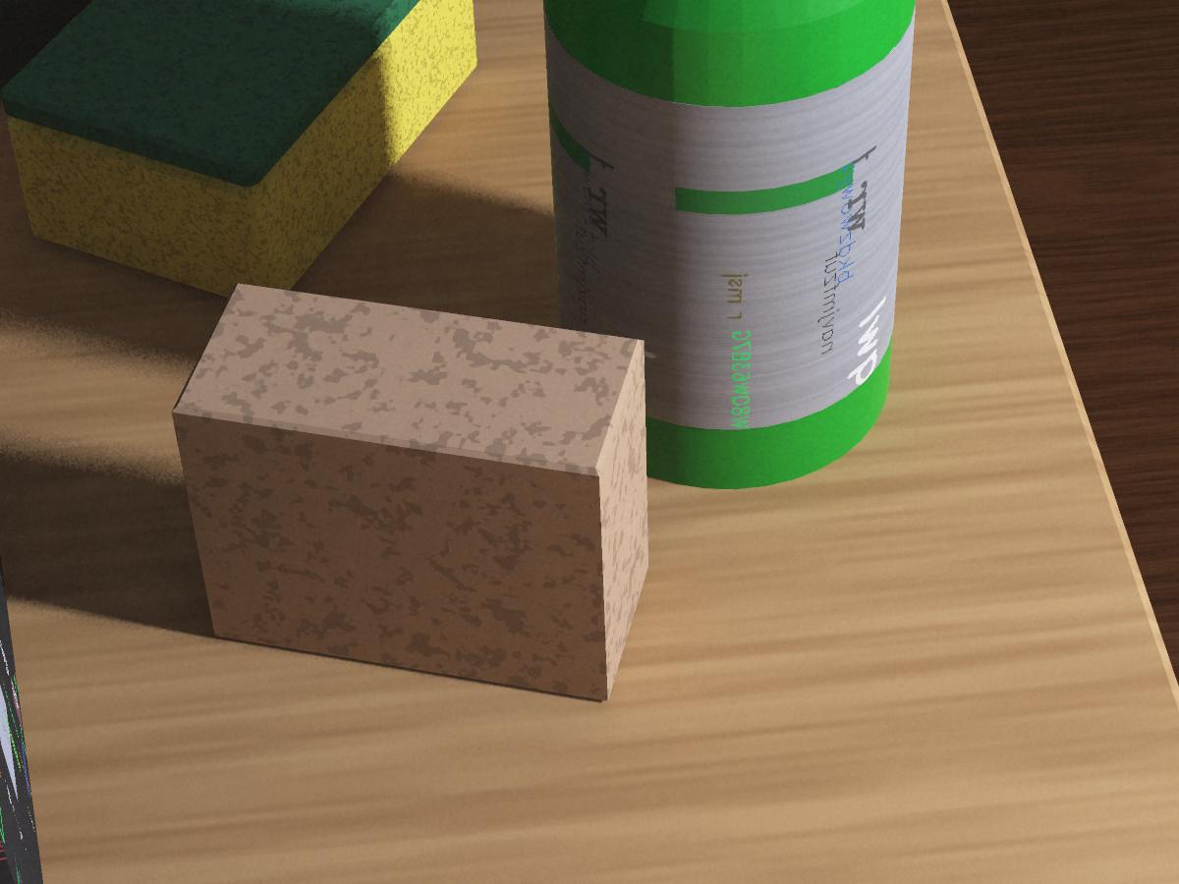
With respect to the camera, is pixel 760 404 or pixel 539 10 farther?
pixel 539 10

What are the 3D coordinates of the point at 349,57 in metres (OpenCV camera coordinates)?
(-0.046, -0.073, 0.511)

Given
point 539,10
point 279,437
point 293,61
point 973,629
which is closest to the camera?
point 279,437

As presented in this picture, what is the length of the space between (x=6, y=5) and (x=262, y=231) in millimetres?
90

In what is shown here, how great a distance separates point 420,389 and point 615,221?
0.048m

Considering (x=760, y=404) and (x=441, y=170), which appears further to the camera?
(x=441, y=170)

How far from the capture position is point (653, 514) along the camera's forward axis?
0.474m

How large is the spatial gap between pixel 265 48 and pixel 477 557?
0.135 m

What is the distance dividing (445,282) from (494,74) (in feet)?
0.218

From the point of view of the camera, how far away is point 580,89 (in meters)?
0.430

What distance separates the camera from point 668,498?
18.76 inches

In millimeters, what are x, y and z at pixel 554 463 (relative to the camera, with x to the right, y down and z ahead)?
(-5, 3, 407)

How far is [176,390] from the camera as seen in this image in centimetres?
50.0

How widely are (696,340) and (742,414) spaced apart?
19mm

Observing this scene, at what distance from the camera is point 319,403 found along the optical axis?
0.417m

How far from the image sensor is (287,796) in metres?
0.432

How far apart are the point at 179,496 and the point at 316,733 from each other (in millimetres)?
62

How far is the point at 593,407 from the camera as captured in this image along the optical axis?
41.5 centimetres

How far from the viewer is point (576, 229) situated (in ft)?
1.490

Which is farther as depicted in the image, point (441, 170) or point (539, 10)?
point (539, 10)

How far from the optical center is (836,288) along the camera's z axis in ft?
1.480

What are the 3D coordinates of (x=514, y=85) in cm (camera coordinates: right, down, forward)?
(-1.6, -7.5, 56.3)

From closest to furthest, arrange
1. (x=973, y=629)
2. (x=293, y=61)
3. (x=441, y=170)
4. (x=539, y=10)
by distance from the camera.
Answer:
1. (x=973, y=629)
2. (x=293, y=61)
3. (x=441, y=170)
4. (x=539, y=10)
